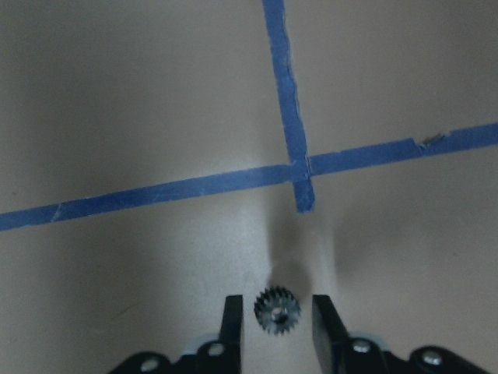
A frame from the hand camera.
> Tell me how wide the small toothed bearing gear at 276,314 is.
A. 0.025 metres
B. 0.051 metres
A.
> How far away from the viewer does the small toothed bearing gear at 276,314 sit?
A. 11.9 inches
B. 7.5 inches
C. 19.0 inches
B.
